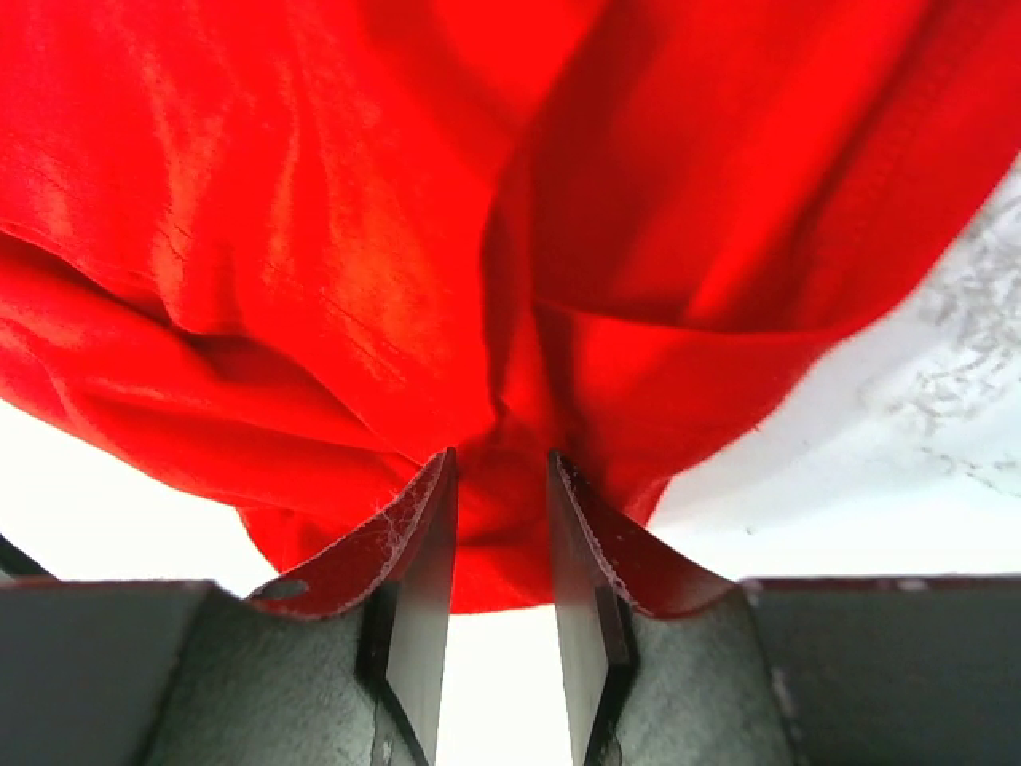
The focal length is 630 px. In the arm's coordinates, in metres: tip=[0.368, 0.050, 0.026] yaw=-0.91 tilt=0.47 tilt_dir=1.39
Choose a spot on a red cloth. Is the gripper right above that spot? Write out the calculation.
Red cloth: at (324, 243)
Going straight down, the gripper lands at: (506, 459)
Error right in the picture ≈ -0.045 m
Error up in the picture ≈ 0.049 m
Picture right, in the arm's axes = (cos(yaw), sin(yaw)) = (cos(-0.91), sin(-0.91)) = (0.614, -0.790)
Picture up, in the arm's axes = (-sin(yaw), cos(yaw)) = (0.790, 0.614)
Move = error right × picture right + error up × picture up = -0.045 × (0.614, -0.790) + 0.049 × (0.790, 0.614) = (0.011, 0.066) m
Goal = tip + move = (0.368, 0.050) + (0.011, 0.066) = (0.379, 0.116) m
Distance to move = √(0.011² + 0.066²) = 0.067 m
Lined up (within 0.02 m)? 0.067 ≥ 0.02, so no
